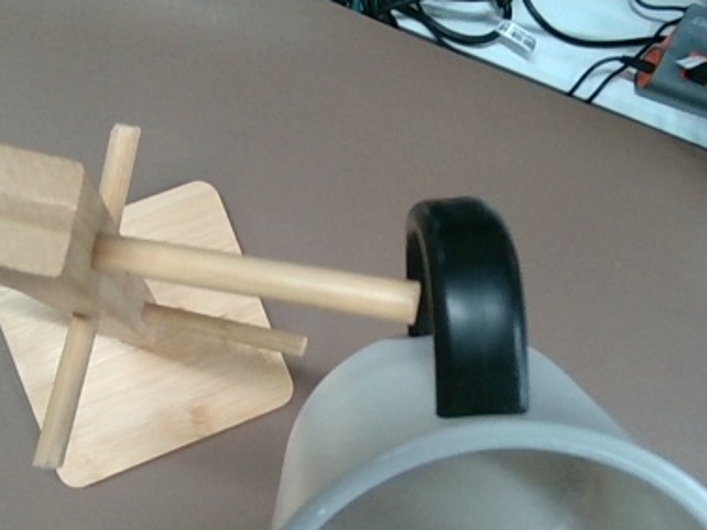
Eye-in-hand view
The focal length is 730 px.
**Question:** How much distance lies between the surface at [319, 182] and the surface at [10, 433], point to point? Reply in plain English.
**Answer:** Just about 0.265 m.

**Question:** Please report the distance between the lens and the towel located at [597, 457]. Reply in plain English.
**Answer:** The camera can't see the towel from here.

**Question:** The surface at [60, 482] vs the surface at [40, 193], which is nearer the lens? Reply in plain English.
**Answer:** The closer one is the surface at [40, 193].

